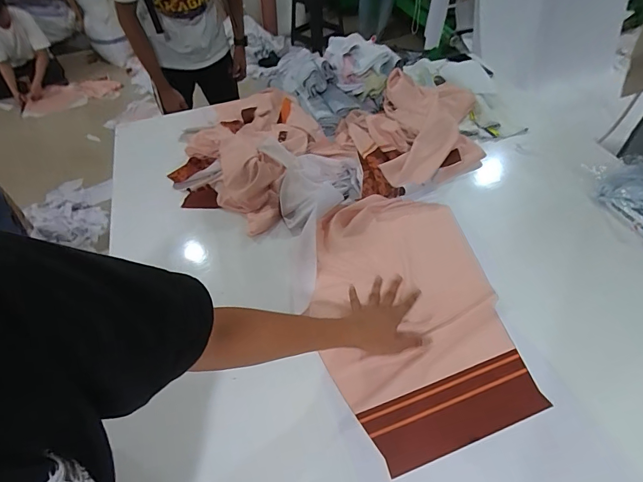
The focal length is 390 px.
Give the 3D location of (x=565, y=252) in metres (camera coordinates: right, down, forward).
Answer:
(0.528, 0.025, 0.871)

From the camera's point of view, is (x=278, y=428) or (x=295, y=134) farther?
(x=295, y=134)

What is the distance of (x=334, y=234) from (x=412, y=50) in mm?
2236

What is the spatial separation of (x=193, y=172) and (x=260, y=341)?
2.250 feet

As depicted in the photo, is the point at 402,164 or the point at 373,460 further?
the point at 402,164

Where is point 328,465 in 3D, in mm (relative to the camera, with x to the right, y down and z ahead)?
(9, 327, 561)

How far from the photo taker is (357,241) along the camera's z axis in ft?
2.755

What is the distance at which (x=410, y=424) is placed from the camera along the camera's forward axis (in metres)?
0.594

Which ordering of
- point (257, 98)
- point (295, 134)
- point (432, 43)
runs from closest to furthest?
point (295, 134), point (257, 98), point (432, 43)

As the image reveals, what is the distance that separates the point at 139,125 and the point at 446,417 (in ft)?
3.870

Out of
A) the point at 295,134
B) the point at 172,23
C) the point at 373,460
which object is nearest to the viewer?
the point at 373,460

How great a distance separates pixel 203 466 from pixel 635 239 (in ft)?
2.978

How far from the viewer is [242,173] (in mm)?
912

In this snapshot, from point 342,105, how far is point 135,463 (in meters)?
0.931

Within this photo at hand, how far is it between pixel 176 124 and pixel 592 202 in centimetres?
113.1

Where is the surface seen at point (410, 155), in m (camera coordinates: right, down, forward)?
(0.210, -0.203, 0.948)

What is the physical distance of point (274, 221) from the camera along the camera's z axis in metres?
0.894

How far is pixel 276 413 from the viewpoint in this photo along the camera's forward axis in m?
0.608

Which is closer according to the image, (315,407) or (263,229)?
(315,407)

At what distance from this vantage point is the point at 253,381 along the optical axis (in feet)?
2.090

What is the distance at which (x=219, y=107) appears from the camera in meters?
1.220

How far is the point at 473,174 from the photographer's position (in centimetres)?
95.8

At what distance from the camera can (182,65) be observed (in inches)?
65.90
